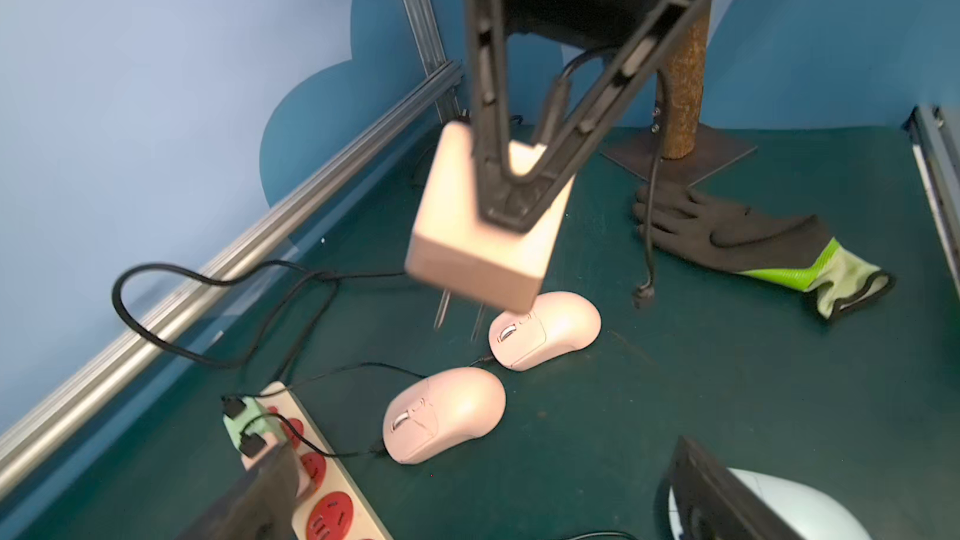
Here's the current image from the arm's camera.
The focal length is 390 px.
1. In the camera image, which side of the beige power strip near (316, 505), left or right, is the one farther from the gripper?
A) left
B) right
A) left
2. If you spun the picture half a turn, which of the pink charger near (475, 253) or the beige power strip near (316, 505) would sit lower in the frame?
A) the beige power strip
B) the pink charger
B) the pink charger
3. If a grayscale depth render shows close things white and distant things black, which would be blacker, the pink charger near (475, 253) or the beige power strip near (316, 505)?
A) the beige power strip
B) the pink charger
A) the beige power strip
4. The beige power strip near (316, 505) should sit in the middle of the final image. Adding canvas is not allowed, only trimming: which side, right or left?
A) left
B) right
B) right
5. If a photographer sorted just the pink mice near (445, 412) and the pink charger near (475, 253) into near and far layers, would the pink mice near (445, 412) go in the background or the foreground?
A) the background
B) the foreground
A) the background
